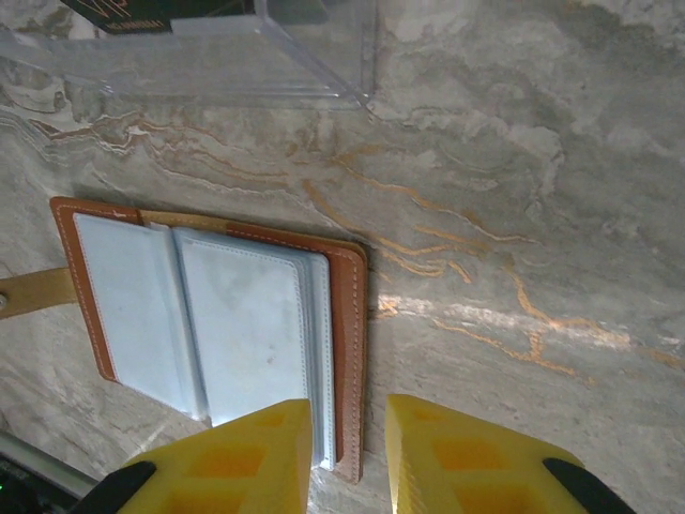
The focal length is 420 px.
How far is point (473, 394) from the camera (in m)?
0.138
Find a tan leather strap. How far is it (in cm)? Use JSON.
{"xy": [41, 289], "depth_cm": 21.1}
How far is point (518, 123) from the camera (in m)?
0.103
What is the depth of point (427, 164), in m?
0.117
